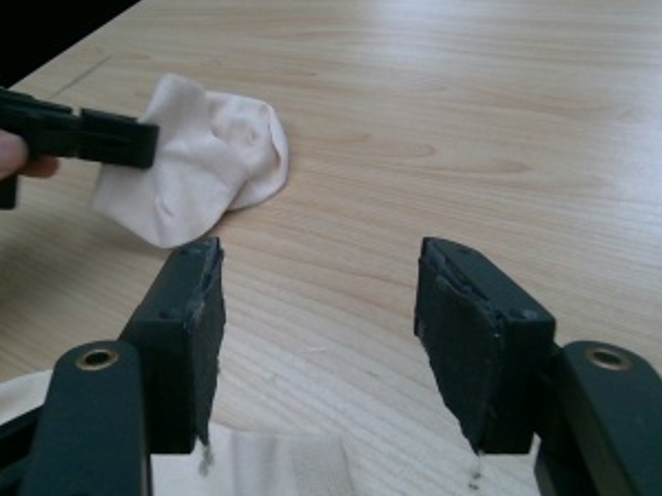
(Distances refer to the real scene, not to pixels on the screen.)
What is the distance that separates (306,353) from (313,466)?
0.048m

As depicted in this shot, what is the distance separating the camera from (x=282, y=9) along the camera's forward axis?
0.450 m

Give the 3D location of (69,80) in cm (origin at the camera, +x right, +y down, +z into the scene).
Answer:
(-24.7, -15.8, 43.0)

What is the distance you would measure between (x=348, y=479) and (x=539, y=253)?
0.423 feet

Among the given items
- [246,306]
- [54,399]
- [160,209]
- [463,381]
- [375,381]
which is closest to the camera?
[54,399]

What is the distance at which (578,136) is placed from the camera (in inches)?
10.65

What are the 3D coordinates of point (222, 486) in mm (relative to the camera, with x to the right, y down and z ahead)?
(-40, 87, 172)

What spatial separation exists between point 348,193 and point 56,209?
19.4 cm

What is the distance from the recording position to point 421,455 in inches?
6.82

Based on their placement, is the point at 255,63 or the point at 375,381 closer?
the point at 375,381

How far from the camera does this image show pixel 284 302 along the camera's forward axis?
22.6 centimetres

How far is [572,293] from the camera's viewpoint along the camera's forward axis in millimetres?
208

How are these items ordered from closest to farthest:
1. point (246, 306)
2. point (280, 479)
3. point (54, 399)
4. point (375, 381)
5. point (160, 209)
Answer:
point (54, 399)
point (280, 479)
point (375, 381)
point (246, 306)
point (160, 209)

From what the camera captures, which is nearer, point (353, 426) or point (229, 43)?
point (353, 426)

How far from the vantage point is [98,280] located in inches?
9.96

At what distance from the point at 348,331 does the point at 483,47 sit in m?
0.242

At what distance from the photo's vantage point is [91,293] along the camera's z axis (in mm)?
247

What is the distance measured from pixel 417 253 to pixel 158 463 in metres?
0.145

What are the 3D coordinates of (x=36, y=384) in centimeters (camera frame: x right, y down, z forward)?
(-13.6, 6.3, 20.8)

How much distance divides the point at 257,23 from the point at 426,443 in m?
0.397

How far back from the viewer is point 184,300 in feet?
0.249

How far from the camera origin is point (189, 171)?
258 mm
